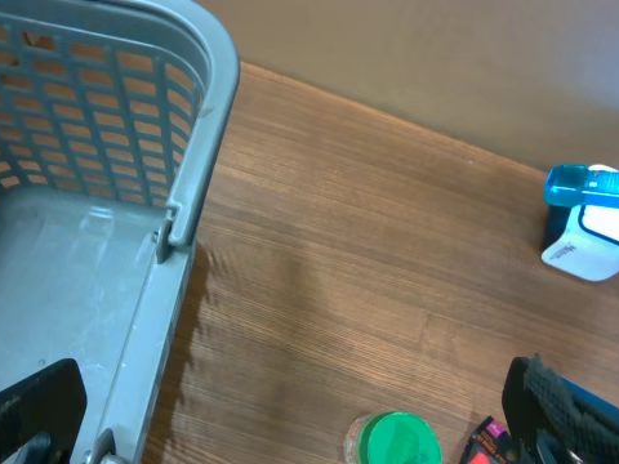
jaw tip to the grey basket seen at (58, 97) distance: 338 millimeters
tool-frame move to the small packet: right: 201 millimeters, down: 317 millimeters and forward: 229 millimeters
